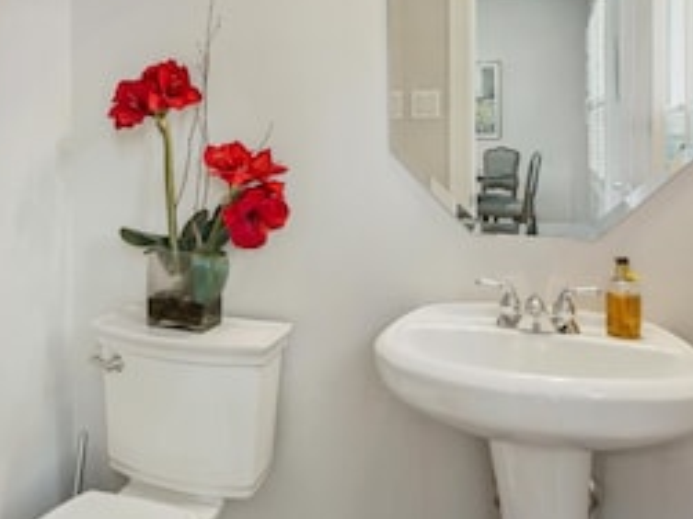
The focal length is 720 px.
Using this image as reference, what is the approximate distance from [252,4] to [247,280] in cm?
68

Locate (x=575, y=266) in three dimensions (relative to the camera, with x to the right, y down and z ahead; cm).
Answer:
(45, 0, 160)

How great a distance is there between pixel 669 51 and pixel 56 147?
142 centimetres

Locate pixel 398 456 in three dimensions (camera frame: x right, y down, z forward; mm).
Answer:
(98, 433, 1768)

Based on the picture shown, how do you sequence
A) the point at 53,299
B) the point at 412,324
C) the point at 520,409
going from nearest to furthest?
the point at 520,409
the point at 412,324
the point at 53,299

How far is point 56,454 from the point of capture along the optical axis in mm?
1874

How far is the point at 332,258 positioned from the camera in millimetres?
1731

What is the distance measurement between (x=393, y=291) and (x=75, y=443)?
0.96 metres

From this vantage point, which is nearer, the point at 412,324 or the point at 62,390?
the point at 412,324

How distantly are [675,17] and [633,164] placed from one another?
30 cm

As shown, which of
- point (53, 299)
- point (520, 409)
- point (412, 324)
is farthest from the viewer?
point (53, 299)

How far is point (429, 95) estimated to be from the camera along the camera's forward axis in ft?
5.34

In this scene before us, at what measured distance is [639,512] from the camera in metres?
1.66

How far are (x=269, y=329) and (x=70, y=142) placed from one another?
0.73m

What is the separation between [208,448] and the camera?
1641 millimetres

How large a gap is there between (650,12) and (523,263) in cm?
57

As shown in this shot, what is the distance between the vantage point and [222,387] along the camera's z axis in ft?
5.30

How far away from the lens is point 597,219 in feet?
5.18

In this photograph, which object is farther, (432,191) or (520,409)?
(432,191)

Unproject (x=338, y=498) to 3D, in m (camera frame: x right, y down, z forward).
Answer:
(-0.04, 0.55, 1.83)

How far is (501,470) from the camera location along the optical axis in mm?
1484

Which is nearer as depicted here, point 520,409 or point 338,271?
point 520,409

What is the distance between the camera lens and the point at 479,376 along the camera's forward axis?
128 cm
